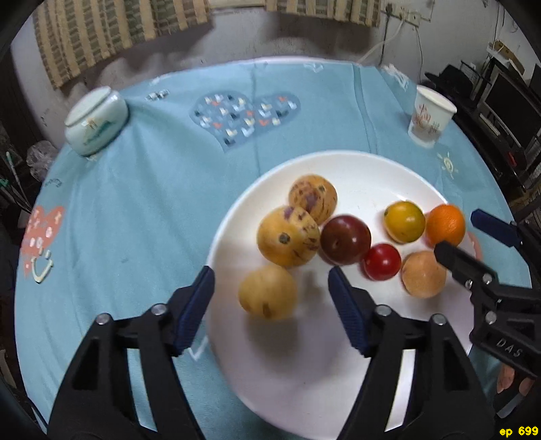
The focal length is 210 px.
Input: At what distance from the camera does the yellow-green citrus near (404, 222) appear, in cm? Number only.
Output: 14.9
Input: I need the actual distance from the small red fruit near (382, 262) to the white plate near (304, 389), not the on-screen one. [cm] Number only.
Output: 11.4
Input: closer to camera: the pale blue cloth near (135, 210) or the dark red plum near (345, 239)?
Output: dark red plum
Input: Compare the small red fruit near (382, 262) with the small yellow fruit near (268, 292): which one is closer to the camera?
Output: small yellow fruit
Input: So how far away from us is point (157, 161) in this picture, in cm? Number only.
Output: 23.0
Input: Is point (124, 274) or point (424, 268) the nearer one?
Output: point (424, 268)
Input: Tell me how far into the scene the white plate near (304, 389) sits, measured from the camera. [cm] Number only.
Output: 11.2
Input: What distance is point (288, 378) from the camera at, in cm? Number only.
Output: 11.7
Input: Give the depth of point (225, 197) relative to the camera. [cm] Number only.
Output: 20.4
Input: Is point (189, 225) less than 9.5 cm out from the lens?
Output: nope
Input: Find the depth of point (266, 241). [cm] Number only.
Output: 14.6
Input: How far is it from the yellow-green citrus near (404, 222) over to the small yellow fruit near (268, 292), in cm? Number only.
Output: 12.4
